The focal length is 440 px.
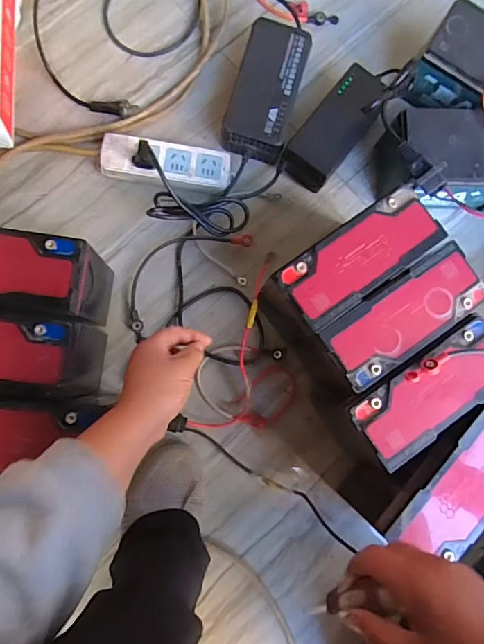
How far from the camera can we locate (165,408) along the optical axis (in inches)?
15.41

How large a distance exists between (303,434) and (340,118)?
42.9 cm

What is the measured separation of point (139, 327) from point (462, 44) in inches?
22.02

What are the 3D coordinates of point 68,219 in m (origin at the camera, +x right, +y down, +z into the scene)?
(-0.231, -0.137, 0.592)

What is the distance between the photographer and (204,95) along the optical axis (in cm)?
62.9

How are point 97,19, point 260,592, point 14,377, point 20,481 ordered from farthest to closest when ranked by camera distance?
point 97,19
point 260,592
point 14,377
point 20,481

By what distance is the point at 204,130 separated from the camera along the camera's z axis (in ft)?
2.051

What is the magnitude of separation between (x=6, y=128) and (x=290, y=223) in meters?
0.366

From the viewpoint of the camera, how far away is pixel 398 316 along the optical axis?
0.450 metres

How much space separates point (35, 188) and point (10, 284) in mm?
232

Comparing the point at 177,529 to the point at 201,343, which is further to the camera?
the point at 177,529

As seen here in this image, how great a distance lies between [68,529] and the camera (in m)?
0.285

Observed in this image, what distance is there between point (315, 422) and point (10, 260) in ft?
1.359

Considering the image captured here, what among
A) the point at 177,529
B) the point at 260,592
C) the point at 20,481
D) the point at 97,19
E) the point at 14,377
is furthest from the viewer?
the point at 97,19

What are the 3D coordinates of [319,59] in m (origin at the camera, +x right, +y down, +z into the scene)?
(0.113, -0.385, 0.651)

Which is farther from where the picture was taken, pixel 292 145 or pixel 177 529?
pixel 292 145

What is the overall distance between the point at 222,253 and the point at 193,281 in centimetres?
5.4

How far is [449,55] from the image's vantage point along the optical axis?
1.881ft

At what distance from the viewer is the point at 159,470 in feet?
1.829

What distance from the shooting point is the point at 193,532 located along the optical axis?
0.510 m

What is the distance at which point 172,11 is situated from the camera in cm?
64.1

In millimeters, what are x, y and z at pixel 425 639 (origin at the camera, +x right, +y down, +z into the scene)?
(121, 210, 293)

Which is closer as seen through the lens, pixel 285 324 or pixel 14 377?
pixel 14 377
